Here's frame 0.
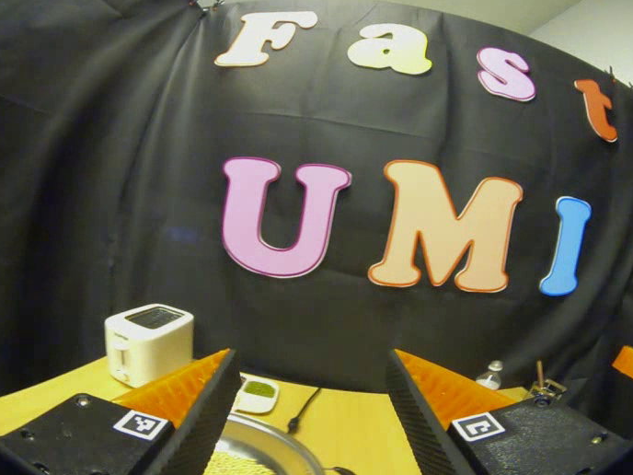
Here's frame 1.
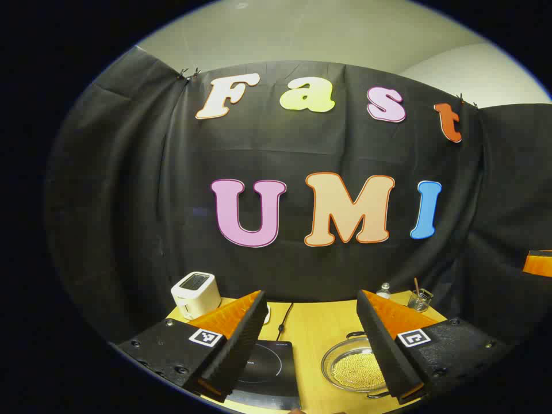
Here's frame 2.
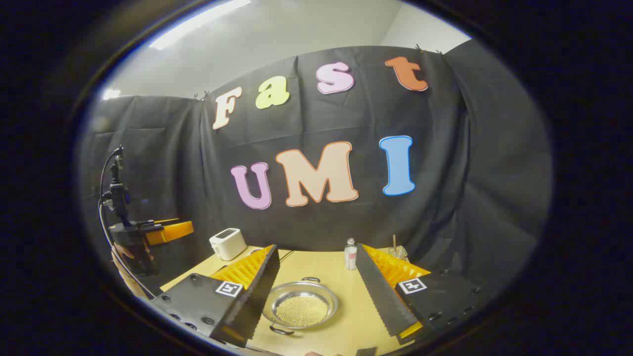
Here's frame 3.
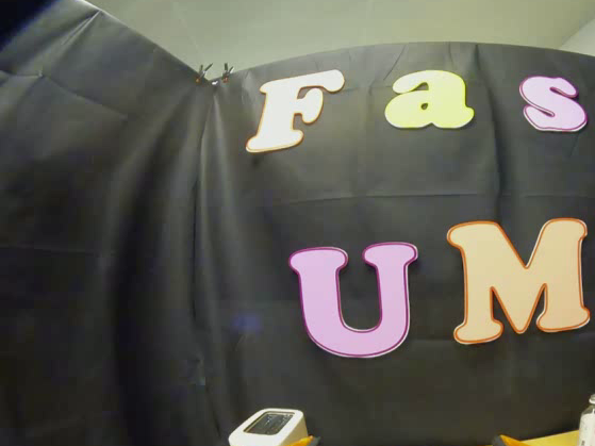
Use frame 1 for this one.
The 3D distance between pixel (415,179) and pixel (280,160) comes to 0.546 m.
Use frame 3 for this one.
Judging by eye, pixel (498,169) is 0.685 m from the camera.
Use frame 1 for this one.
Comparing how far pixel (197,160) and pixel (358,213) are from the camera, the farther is pixel (197,160).
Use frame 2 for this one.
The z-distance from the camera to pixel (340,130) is 0.701 m.
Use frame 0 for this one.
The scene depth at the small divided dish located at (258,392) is 0.549 m.
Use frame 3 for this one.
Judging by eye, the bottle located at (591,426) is 0.357 m from the camera.
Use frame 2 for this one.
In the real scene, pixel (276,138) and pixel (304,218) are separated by 0.495 m, point to point.
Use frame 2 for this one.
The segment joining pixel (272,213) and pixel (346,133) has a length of 0.626 m.
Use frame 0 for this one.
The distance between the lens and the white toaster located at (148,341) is 0.441 m.
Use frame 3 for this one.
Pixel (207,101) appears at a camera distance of 1.083 m.
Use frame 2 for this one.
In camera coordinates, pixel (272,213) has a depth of 0.874 m.
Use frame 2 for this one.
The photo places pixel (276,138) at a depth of 0.788 m.
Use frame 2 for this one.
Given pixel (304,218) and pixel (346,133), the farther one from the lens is pixel (304,218).
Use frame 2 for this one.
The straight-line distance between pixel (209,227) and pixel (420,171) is 1.416 m.
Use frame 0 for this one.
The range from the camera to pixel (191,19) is 0.691 m.
